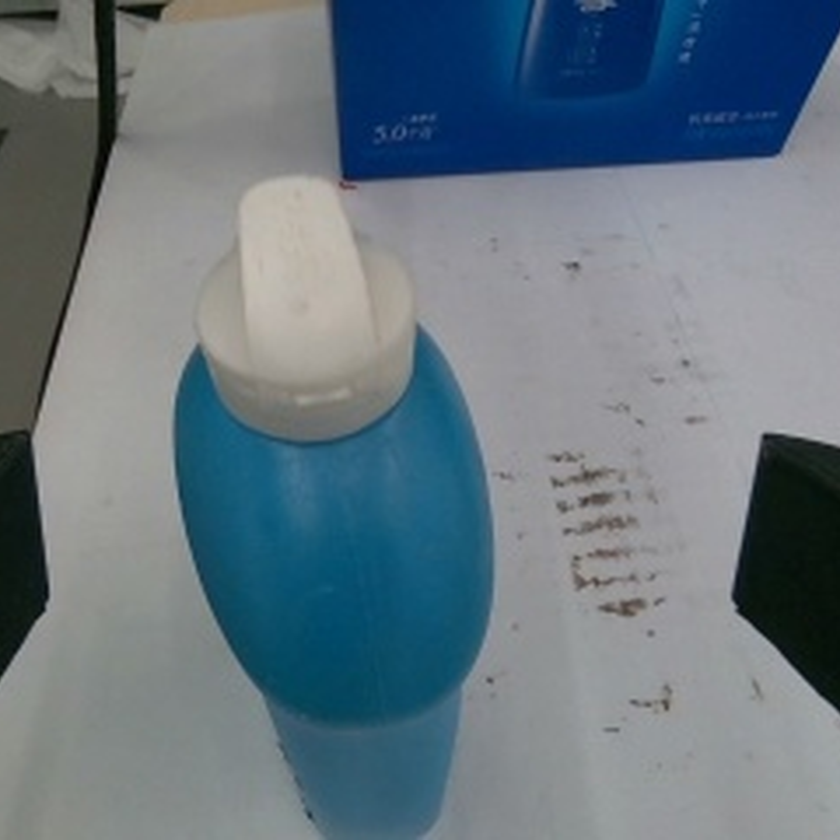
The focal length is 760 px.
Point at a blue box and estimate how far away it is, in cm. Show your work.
Pixel: (484, 85)
Edges: (337, 89), (810, 89)
Span in the image = 810 − 337 = 473 px
Actual span ≈ 24.3 cm
Distance = focal length × actual span ÷ span in the image = 760 × 24.3 ÷ 473 = 39.0 cm
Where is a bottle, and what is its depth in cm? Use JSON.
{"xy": [327, 446], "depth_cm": 11.2}
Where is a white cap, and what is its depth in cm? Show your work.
Pixel: (306, 320)
Edges: (306, 176), (306, 439)
Span in the image = 439 − 176 = 263 px
Actual span ≈ 3.9 cm
Distance = focal length × actual span ÷ span in the image = 760 × 3.9 ÷ 263 = 11.3 cm
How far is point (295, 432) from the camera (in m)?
0.110
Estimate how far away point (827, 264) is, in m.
0.368
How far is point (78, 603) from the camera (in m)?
0.289
